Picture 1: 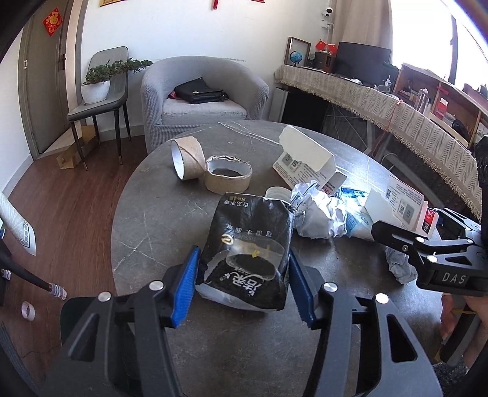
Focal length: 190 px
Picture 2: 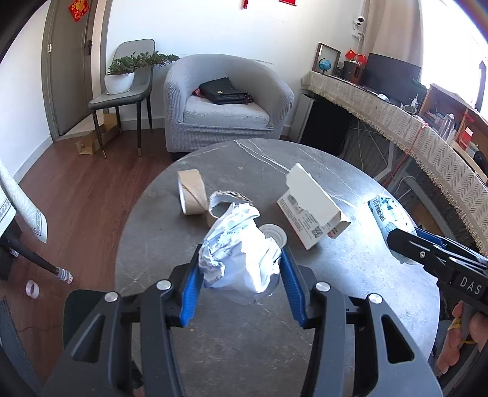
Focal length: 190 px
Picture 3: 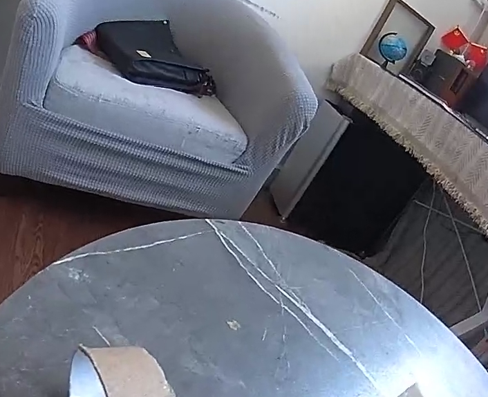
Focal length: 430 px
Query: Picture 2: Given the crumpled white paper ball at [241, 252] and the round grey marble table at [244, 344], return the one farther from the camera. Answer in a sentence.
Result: As for the crumpled white paper ball at [241, 252] and the round grey marble table at [244, 344], the farther away is the round grey marble table.
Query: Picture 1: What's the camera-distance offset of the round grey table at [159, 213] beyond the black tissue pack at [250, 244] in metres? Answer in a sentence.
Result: The depth gap between the black tissue pack at [250, 244] and the farther round grey table at [159, 213] is 0.047 metres.
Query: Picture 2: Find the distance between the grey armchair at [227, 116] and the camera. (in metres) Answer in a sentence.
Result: In camera coordinates, the grey armchair at [227, 116] has a depth of 0.914 metres.
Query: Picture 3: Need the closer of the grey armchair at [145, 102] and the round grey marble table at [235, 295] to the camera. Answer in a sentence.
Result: Looking at the grey armchair at [145, 102] and the round grey marble table at [235, 295], what sits nearer the lens is the round grey marble table.
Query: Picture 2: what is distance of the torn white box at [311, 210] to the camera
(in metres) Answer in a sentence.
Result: Looking through the camera, the torn white box at [311, 210] is about 0.169 metres away.
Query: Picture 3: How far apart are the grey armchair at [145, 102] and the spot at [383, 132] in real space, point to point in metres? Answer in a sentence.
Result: As the crow flies, the grey armchair at [145, 102] to the spot at [383, 132] is 0.908 metres.
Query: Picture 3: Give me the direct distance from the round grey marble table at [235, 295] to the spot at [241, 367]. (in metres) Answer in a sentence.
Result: The spot at [241, 367] lies at a distance from the round grey marble table at [235, 295] of about 0.051 metres.
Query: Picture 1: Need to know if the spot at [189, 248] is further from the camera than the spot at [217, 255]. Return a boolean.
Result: true
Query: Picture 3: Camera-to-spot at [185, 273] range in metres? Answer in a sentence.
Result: The spot at [185, 273] has a depth from the camera of 0.228 metres.
